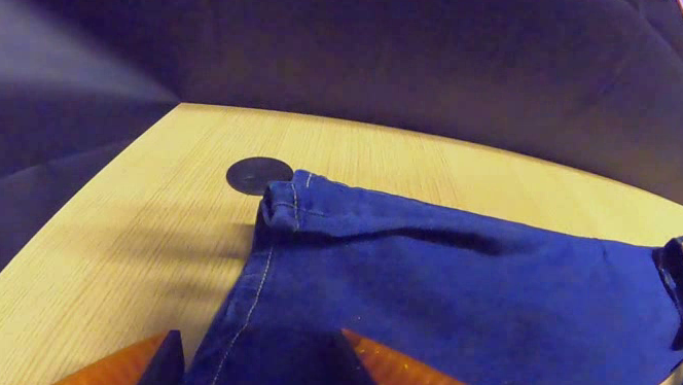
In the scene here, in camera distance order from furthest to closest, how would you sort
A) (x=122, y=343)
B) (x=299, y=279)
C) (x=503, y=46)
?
1. (x=503, y=46)
2. (x=299, y=279)
3. (x=122, y=343)

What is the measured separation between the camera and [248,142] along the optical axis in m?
0.295

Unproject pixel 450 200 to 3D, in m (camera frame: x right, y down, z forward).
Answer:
(0.096, 0.007, 0.278)

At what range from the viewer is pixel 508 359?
0.151m

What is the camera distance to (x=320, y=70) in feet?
0.977

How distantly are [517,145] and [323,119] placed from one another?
24.0 cm

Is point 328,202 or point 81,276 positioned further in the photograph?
point 328,202

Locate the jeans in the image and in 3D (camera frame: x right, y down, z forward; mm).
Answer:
(425, 294), at (52, 67, 182)

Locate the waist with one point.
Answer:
(679,286)

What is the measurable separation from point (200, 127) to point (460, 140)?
0.958 feet

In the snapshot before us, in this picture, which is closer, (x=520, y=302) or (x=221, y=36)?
(x=520, y=302)

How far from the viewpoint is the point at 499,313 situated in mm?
178

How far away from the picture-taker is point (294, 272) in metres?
0.181

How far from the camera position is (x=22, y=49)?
0.178 metres

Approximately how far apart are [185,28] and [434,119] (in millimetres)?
274

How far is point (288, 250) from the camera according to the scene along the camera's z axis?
0.193 meters

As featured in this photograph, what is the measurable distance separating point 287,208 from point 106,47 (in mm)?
272

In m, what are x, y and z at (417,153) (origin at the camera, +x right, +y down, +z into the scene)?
(0.078, -0.044, 0.329)

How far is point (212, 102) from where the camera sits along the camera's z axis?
343mm
